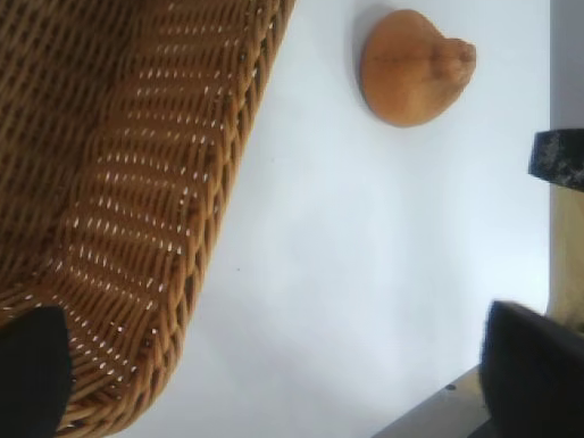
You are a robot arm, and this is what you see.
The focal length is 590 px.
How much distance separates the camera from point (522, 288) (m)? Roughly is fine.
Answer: 0.68 metres
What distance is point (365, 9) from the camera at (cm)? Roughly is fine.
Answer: 43 centimetres
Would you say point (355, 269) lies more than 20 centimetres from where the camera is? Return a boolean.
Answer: true
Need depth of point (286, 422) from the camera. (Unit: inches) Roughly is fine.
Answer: 16 inches
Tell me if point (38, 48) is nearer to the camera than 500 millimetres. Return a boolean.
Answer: true
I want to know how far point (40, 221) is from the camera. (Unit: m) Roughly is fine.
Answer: 0.27 metres
